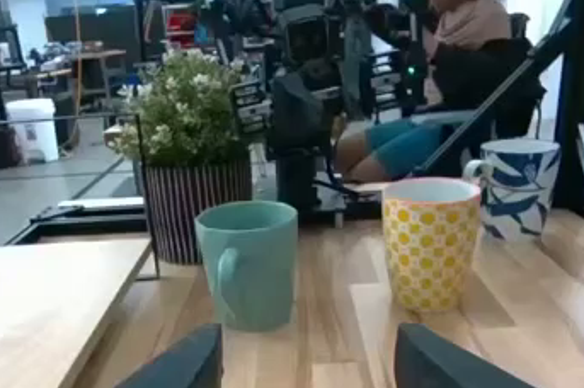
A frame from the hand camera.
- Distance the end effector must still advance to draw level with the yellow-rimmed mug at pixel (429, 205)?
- 34.8 centimeters
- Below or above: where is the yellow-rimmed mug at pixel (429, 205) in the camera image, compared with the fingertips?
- above
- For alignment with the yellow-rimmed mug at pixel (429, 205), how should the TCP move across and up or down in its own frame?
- right: 12.4 centimeters, down: 6.3 centimeters
